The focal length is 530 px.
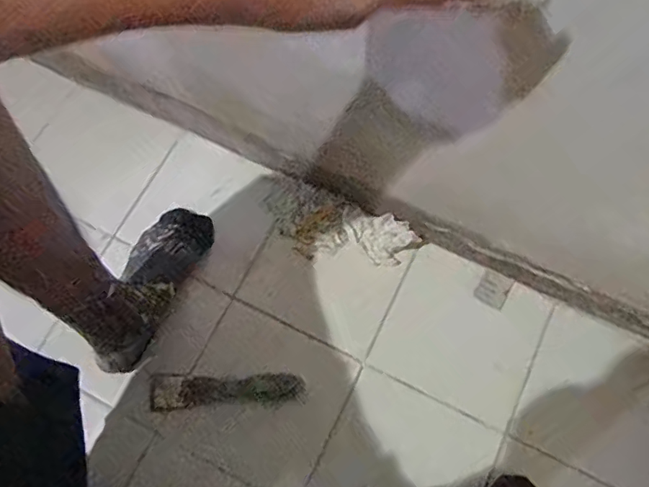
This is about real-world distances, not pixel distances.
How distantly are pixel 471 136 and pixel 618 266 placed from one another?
0.241 meters

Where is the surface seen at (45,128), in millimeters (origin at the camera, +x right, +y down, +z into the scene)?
(-425, -175, 809)

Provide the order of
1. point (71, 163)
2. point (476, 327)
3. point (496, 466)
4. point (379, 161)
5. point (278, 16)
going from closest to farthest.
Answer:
point (278, 16) < point (379, 161) < point (496, 466) < point (476, 327) < point (71, 163)

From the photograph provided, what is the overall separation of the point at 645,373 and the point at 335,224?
0.464m

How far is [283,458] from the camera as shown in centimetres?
68.6

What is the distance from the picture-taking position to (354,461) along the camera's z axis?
26.69 inches

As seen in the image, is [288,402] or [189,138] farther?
[189,138]

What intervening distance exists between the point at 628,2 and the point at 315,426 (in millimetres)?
572

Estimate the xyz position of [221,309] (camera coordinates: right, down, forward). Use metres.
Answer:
(-0.144, 0.093, 0.747)

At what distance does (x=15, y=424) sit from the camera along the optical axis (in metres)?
0.457

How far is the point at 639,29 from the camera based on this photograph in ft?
1.076

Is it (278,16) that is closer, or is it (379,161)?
(278,16)

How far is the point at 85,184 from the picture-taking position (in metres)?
0.818

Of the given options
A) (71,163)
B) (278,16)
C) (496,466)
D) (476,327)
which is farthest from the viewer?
(71,163)

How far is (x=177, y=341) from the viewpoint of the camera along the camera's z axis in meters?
0.727

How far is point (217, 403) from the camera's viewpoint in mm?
707

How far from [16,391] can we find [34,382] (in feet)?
0.052

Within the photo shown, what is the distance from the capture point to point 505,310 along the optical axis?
74.3 cm

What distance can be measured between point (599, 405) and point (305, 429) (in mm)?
409

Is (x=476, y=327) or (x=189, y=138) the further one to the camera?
(x=189, y=138)

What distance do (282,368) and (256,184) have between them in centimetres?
27.4

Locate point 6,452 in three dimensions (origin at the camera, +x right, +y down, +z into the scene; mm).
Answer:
(-269, 177, 449)

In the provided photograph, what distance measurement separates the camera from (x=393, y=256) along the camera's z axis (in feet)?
2.486
